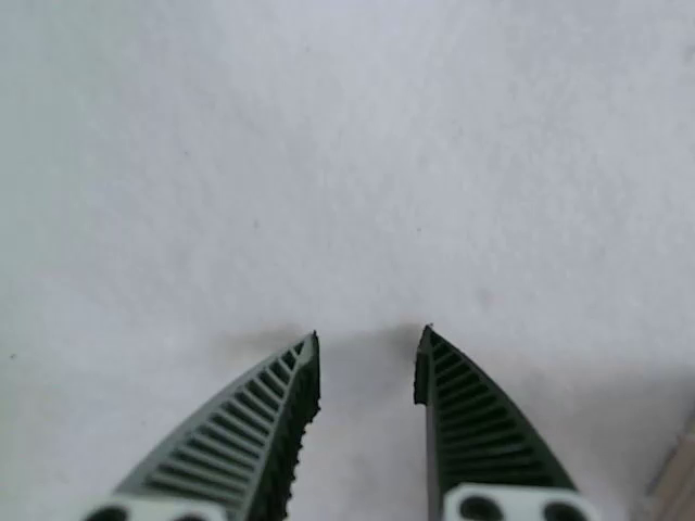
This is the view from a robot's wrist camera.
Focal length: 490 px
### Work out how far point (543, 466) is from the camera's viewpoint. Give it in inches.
~3.0 inches

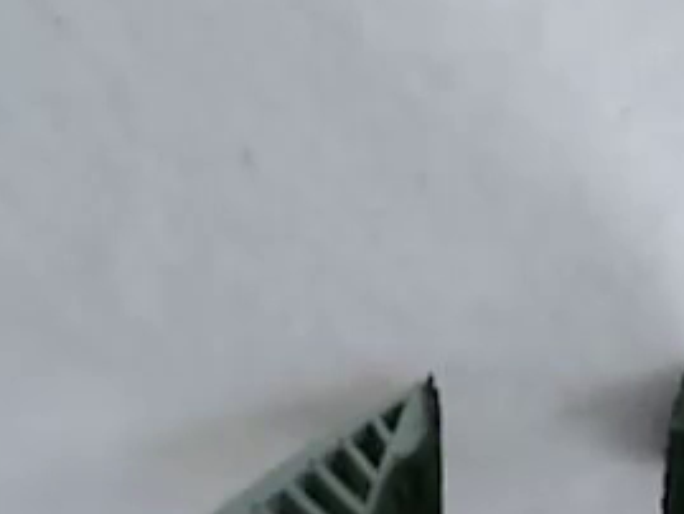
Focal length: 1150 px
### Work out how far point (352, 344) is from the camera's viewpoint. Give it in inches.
~5.0 inches

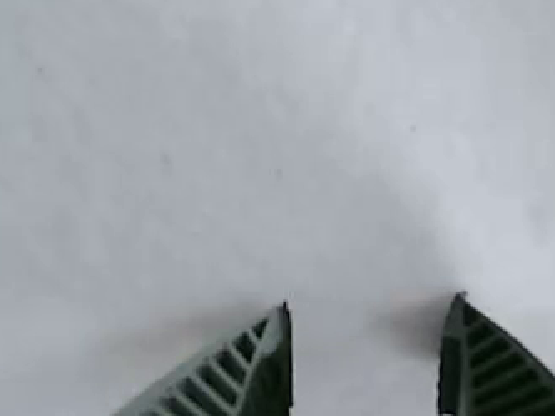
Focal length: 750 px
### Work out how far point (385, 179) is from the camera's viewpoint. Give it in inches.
~4.8 inches

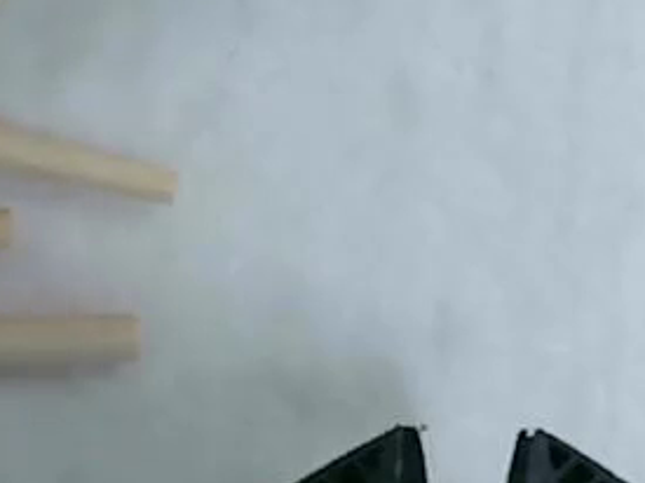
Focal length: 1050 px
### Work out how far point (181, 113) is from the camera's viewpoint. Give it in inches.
~6.4 inches

